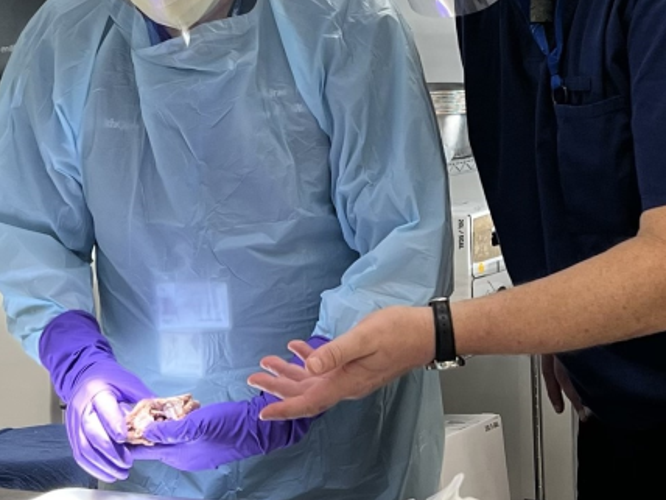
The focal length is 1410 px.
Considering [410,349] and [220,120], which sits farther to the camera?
[220,120]

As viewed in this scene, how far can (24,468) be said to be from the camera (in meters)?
2.72

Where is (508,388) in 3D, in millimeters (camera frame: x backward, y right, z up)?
(-3813, 474, -375)

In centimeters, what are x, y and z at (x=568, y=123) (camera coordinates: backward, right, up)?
(-144, 24, 13)

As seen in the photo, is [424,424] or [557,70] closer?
[557,70]

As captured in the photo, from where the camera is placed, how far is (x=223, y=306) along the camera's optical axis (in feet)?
5.48

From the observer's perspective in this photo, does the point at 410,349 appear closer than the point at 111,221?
Yes

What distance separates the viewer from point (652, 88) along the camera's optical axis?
50.2 inches

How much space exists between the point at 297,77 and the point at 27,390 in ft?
6.36

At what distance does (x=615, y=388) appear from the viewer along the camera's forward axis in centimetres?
154

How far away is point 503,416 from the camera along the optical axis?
12.6 ft

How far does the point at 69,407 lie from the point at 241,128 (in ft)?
1.22

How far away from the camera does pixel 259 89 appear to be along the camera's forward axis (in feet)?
5.37

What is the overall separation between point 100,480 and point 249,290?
31 cm

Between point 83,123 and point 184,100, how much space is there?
148mm

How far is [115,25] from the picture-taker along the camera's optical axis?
1699 millimetres

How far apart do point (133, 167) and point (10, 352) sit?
1.72 meters

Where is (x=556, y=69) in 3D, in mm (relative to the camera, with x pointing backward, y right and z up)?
(-1474, 235, 190)

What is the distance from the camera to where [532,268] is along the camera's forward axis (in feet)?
5.26

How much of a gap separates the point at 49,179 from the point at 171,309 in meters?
0.24

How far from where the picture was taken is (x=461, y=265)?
3.27 m
